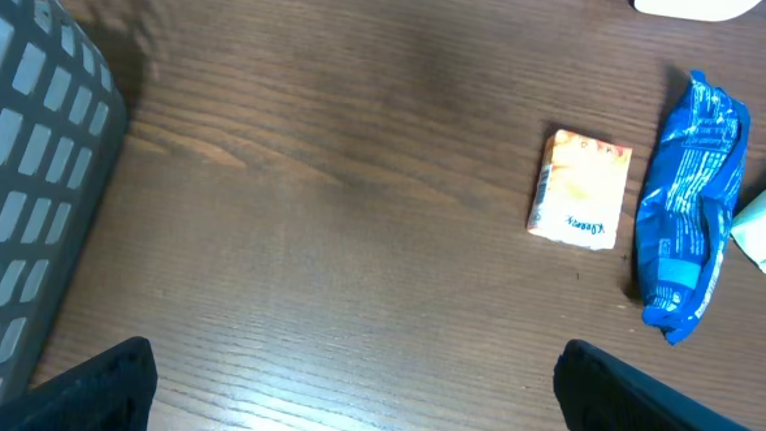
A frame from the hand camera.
Based on this wrist cam shot, is the blue packet left of where the TCP is now?
1: Yes
2: No
Answer: 2: No
Is the blue packet beyond where the jaws end up after a 40 centimetres advance along their pointing direction?
1: No
2: Yes
Answer: 1: No
